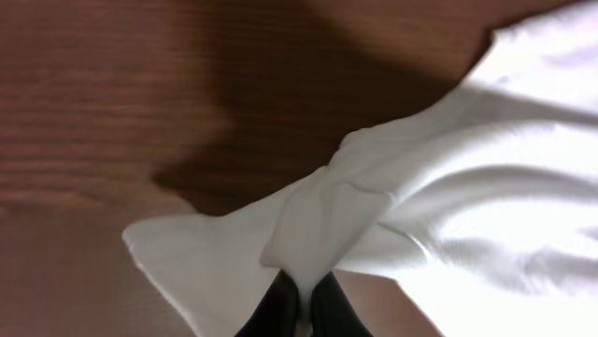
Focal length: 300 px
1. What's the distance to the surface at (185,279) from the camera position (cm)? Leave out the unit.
23.3
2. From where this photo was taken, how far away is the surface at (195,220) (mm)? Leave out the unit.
231
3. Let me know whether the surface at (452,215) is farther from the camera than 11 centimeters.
yes
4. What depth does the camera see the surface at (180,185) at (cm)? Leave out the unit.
22.7
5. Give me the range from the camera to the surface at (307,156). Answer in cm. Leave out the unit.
24.1
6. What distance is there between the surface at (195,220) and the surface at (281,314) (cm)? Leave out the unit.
18.4
